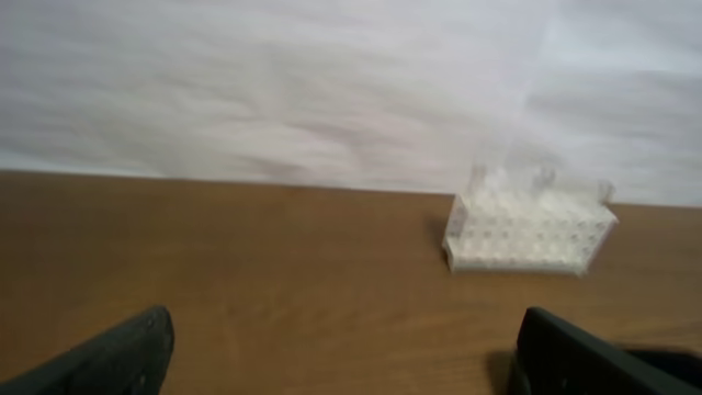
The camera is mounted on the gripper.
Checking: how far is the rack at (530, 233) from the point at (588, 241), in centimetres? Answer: My estimate is 7.8 centimetres.
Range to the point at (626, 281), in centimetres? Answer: Close to 45.5 centimetres.
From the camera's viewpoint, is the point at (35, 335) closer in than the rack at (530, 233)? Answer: Yes.
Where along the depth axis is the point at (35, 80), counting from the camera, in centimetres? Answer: Roughly 50.9 centimetres from the viewpoint.
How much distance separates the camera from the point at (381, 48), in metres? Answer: About 0.489 metres from the camera.
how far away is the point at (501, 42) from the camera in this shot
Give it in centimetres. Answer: Close to 48.5 centimetres.
